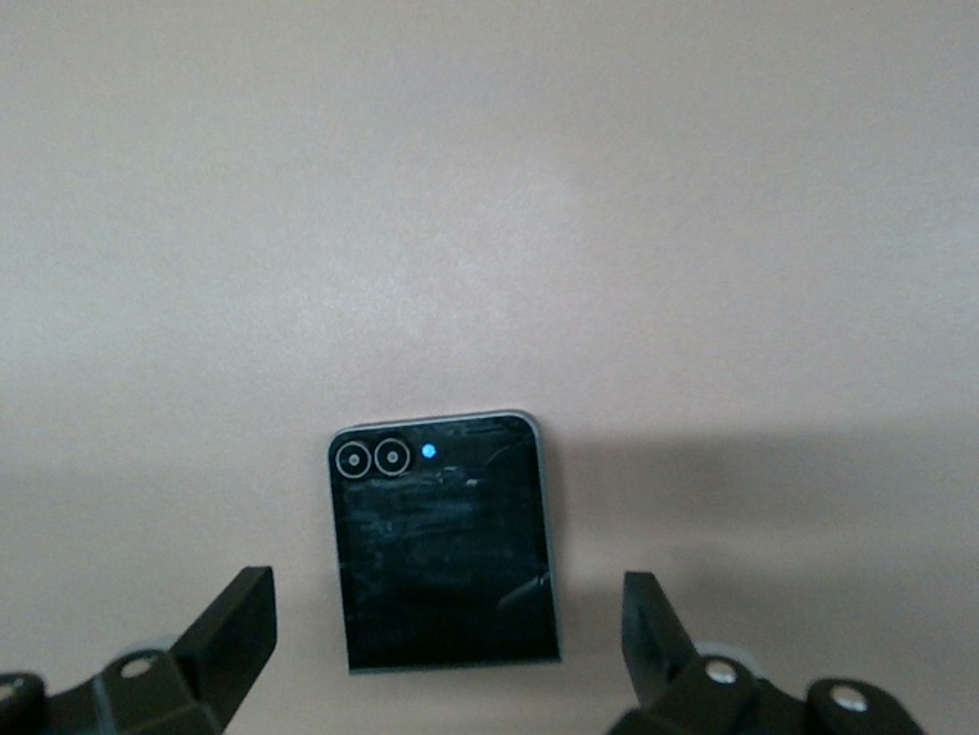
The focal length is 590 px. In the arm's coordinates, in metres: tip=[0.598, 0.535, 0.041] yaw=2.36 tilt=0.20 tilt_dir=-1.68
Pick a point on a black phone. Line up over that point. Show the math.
Black phone: at (442, 542)
Going straight down, the gripper lands at: (472, 553)
Offset right in the picture ≈ -0.010 m
Offset up in the picture ≈ 0.003 m
Picture right, in the arm's axes = (cos(yaw), sin(yaw)) = (cos(2.36), sin(2.36)) = (-0.710, 0.704)
Picture up, in the arm's axes = (-sin(yaw), cos(yaw)) = (-0.704, -0.710)
Move = offset right × picture right + offset up × picture up = -0.010 × (-0.710, 0.704) + 0.003 × (-0.704, -0.710) = (0.005, -0.009) m
New position = tip + move = (0.598, 0.535) + (0.005, -0.009) = (0.603, 0.526) m
Length of the move = √(0.005² + (-0.009)²) = 0.010 m
Lined up before moving (within 0.02 m)? 0.010 < 0.02, so yes
